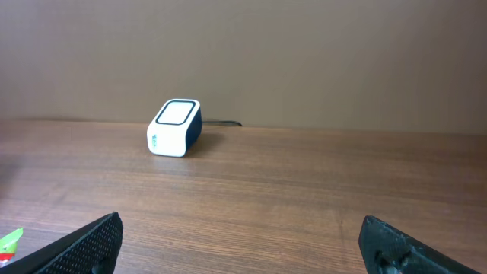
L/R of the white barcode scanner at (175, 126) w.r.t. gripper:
Left
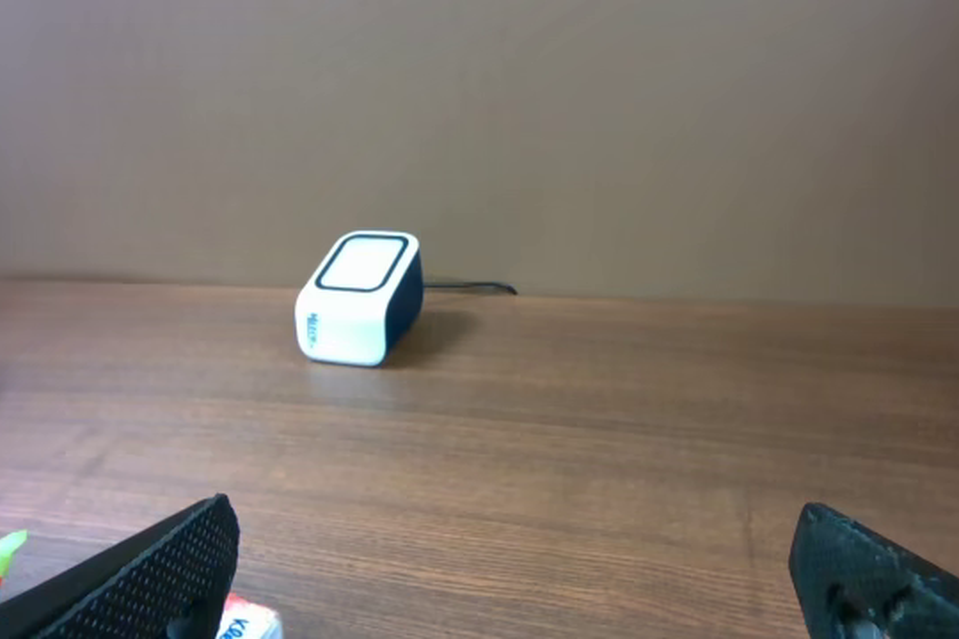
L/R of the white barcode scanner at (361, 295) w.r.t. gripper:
Left
